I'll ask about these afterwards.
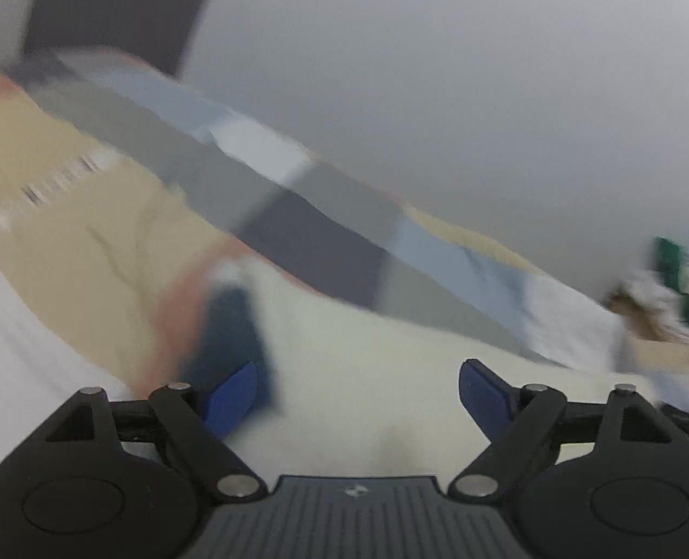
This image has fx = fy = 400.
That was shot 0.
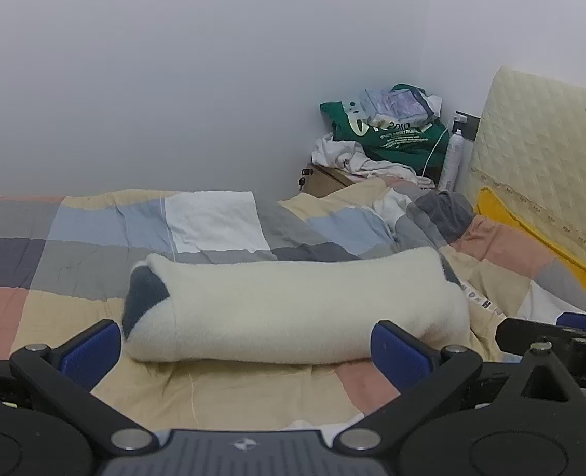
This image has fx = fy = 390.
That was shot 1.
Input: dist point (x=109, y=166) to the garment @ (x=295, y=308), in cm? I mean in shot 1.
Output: 106.3
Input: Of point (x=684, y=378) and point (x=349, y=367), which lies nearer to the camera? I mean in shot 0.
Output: point (x=349, y=367)
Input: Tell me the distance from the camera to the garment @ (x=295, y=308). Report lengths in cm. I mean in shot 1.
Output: 46.9
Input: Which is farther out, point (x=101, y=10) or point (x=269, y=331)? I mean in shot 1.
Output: point (x=101, y=10)
